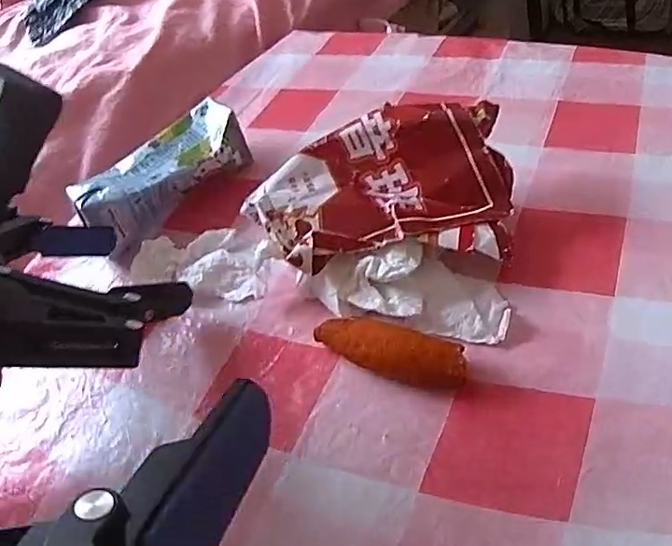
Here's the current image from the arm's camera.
closer to camera (point x=443, y=159 vs point x=335, y=69) = point x=443, y=159
depth at point x=543, y=25 (cm) = 127.9
point x=452, y=539 depth estimate (cm) = 18.7
range point x=322, y=175 to point x=335, y=69 (cm) = 20.7
camera-to-point x=322, y=175 distance (cm) = 29.1
depth at point x=227, y=501 (cm) = 9.7
estimated depth of point x=245, y=414 (cm) = 10.9
